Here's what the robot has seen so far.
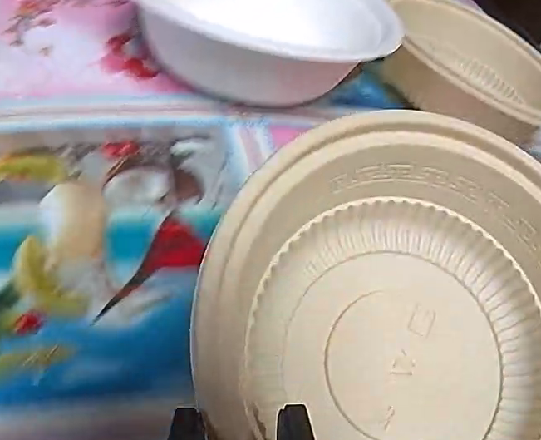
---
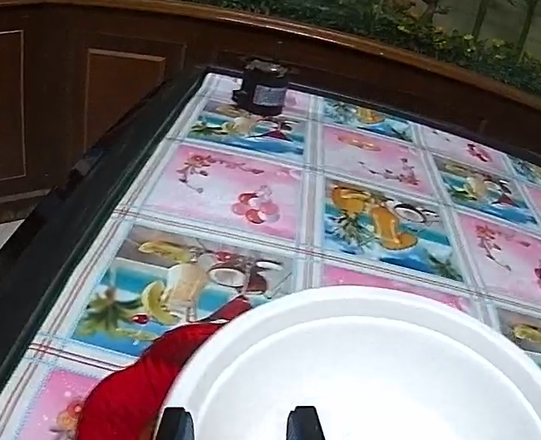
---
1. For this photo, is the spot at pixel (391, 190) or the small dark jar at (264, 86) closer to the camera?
The spot at pixel (391, 190)
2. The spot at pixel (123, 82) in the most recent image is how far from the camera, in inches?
Around 54.4 inches
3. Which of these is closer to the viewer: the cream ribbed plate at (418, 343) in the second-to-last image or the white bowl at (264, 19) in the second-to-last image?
The cream ribbed plate
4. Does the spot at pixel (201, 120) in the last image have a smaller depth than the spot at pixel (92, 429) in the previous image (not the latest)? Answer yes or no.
No
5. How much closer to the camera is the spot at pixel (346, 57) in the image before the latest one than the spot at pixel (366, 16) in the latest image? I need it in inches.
44.7 inches
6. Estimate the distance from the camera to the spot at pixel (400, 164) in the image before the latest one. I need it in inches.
Around 6.4 inches
